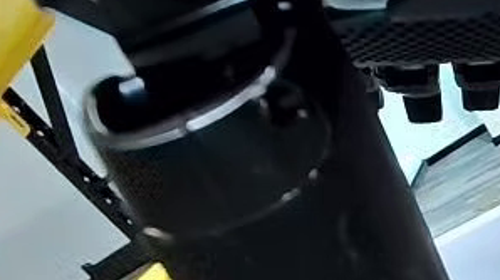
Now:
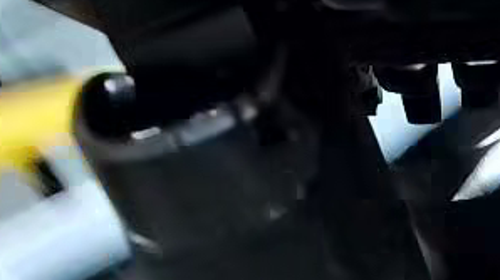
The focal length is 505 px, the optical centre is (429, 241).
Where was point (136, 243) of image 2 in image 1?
on the gripper
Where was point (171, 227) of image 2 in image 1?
on the gripper
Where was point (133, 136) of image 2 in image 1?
on the gripper
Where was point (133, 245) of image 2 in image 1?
on the gripper
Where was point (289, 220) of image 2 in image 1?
on the gripper
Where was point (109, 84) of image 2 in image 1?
on the gripper
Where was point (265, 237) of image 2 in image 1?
on the gripper
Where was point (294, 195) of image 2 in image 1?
on the gripper
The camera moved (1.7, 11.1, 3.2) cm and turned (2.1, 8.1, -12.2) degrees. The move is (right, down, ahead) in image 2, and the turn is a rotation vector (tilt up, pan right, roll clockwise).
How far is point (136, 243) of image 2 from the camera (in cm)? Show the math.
In image 1: it moves with the camera, so can't triangulate
Depth ~ 6.7 cm
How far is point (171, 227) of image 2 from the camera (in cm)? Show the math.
In image 1: it moves with the camera, so can't triangulate
Depth ~ 6.2 cm
